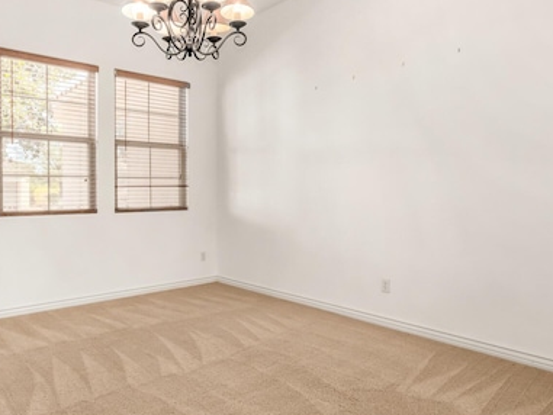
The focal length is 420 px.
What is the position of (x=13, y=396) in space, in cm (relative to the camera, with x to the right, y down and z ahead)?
(-152, 109, 232)

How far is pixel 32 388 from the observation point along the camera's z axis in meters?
2.43

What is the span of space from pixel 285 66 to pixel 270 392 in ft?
10.9

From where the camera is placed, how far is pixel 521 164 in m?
3.06

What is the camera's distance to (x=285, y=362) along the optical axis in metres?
3.00

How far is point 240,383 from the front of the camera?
2637 millimetres

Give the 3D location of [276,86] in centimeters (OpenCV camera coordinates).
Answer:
(-2, -136, 465)

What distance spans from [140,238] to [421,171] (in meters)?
3.05

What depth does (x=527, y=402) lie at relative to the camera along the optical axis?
8.42 feet

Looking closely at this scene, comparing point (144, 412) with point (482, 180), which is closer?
point (144, 412)

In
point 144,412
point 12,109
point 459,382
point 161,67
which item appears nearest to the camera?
point 144,412

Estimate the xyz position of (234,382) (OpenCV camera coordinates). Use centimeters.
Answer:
(-28, 109, 265)

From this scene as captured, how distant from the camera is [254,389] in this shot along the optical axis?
2.57 meters

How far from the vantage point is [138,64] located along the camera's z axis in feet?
15.1

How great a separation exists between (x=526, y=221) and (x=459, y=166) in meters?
0.59

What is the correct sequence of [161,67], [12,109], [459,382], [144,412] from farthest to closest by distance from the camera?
[161,67]
[12,109]
[459,382]
[144,412]

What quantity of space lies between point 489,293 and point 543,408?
0.89 metres

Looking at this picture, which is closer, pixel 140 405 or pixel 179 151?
pixel 140 405

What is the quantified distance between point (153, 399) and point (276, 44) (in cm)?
376

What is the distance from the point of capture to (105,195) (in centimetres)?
438

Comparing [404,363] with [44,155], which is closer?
[404,363]

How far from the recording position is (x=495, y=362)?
124 inches

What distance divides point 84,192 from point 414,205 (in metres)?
3.23
